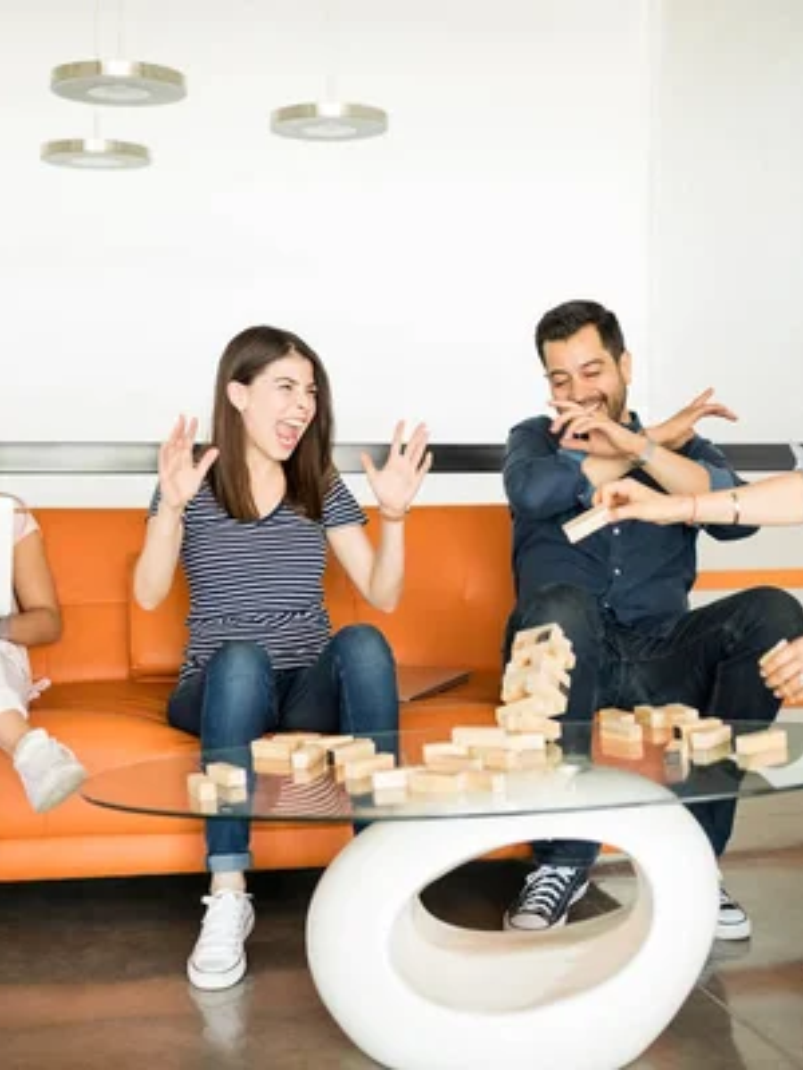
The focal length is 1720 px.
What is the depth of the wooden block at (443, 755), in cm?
212.9
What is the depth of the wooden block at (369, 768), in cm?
206.4
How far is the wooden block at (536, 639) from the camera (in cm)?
252.1
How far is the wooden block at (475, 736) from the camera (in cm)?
218.0
